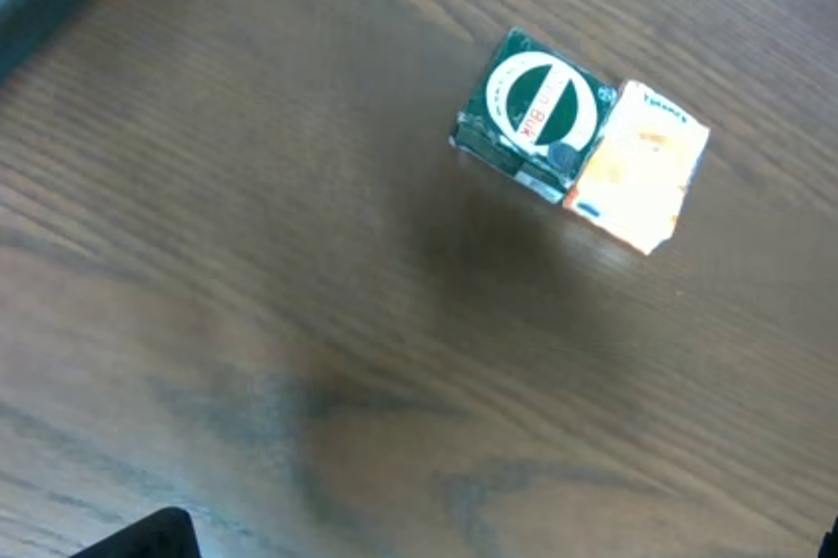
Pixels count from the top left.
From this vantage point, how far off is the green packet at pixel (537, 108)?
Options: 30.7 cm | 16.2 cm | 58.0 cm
30.7 cm
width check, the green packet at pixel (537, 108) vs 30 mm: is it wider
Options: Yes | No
Yes
